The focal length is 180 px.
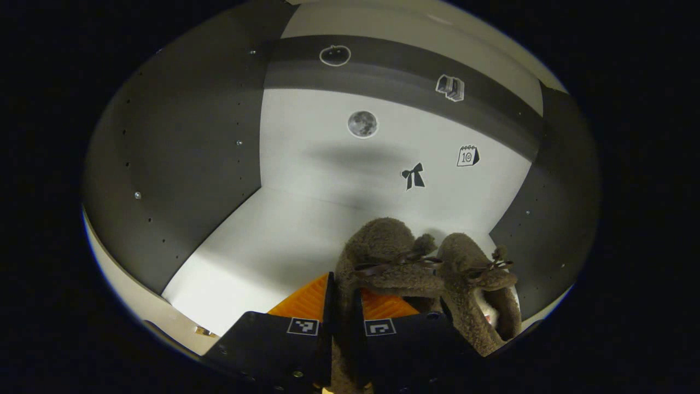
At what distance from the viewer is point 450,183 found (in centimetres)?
25.8

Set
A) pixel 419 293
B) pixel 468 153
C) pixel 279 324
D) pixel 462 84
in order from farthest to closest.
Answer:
pixel 468 153 → pixel 462 84 → pixel 419 293 → pixel 279 324

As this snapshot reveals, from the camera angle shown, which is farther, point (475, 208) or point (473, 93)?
point (475, 208)

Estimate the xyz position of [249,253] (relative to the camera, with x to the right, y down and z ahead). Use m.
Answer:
(-0.139, 0.085, 0.203)

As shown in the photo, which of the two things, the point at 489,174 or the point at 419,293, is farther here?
the point at 489,174

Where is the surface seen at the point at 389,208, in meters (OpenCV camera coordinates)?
(0.074, 0.021, 0.316)

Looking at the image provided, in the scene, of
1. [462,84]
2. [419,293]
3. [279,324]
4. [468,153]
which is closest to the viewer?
[279,324]

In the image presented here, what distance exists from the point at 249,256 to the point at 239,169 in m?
0.15

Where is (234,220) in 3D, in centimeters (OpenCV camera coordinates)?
(-18.5, 4.0, 23.5)

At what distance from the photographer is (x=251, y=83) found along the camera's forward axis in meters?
0.17

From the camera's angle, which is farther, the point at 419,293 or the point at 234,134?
the point at 234,134

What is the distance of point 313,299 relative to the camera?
0.307 feet

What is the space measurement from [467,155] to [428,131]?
0.259ft

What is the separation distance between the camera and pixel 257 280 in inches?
6.75

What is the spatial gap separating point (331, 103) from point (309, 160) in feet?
0.37

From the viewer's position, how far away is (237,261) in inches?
7.30

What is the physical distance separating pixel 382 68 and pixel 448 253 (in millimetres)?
268

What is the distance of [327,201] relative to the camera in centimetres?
32.4

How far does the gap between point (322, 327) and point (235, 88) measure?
0.28 m

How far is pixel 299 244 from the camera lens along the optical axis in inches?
9.33

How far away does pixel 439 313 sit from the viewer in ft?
0.20

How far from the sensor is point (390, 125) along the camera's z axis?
21.9 centimetres

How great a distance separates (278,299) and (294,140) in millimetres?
257
